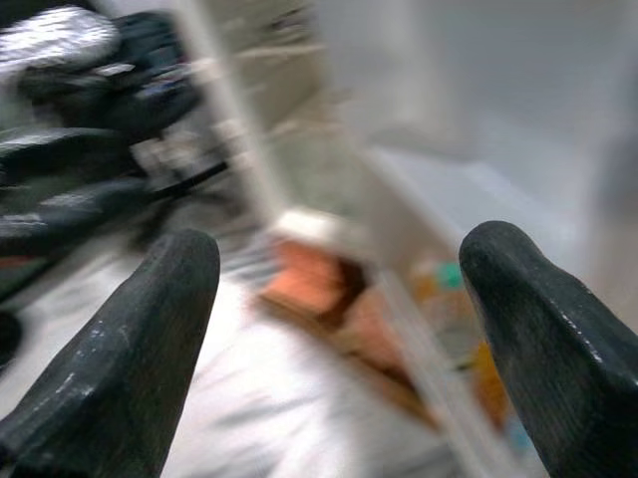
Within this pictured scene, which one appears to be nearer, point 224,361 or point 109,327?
point 109,327

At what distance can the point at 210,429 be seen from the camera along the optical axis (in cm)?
91.9

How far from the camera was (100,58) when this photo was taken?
1.15m

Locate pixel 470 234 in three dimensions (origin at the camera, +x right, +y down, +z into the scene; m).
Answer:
(0.039, 0.000, 0.104)

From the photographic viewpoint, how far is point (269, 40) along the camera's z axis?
32.71 inches

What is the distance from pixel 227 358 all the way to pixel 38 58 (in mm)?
938

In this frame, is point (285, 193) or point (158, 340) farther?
point (285, 193)

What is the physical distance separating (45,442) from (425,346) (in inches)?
19.96

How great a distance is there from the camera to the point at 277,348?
1.02m

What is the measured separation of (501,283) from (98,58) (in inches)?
53.52

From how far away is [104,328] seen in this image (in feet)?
0.21

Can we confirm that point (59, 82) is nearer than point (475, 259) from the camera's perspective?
No

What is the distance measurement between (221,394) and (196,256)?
0.98 m

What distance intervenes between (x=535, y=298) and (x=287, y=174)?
34.66 inches

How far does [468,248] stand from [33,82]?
1314 millimetres

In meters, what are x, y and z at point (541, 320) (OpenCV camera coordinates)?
(0.039, 0.015, 0.071)

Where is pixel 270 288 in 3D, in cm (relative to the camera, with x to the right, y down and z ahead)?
(-13.2, 15.0, 111.2)

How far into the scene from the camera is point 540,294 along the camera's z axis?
7.1cm

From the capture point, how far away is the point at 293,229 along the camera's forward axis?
0.98m

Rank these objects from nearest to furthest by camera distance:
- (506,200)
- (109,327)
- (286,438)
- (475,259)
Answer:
(109,327), (475,259), (506,200), (286,438)

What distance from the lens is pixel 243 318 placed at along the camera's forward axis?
1140mm

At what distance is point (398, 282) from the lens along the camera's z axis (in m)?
0.57

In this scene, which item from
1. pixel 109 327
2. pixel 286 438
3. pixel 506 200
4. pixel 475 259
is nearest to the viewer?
pixel 109 327
